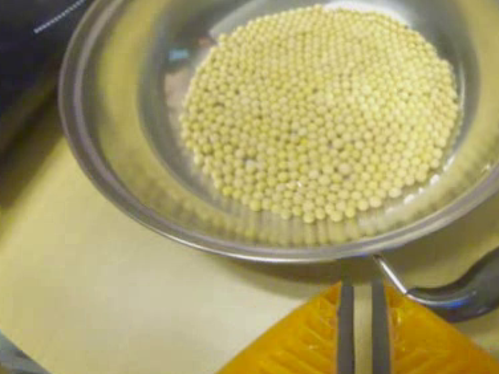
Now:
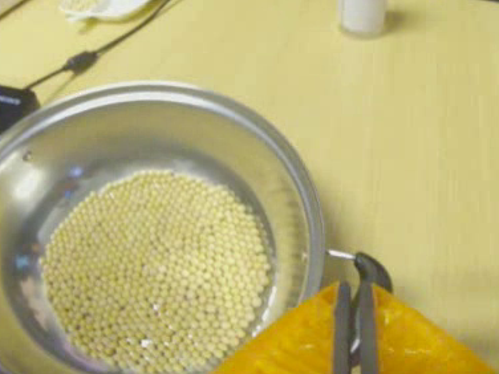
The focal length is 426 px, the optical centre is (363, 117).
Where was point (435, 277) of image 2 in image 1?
out of view
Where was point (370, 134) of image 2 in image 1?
out of view
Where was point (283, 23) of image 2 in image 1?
out of view
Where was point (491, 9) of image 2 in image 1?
out of view
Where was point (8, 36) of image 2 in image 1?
out of view
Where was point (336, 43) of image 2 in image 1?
out of view
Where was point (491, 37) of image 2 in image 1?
out of view
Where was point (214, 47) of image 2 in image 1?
out of view
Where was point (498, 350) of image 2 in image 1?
out of view
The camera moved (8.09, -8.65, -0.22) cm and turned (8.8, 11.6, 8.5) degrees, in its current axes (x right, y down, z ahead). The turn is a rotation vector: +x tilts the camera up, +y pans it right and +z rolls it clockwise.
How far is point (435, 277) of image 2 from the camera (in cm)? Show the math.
Match in image 1: out of view, so can't triangulate
Estimated depth ≈ 29.0 cm
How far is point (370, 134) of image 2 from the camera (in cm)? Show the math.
Match in image 1: out of view, so can't triangulate
Estimated depth ≈ 40.5 cm
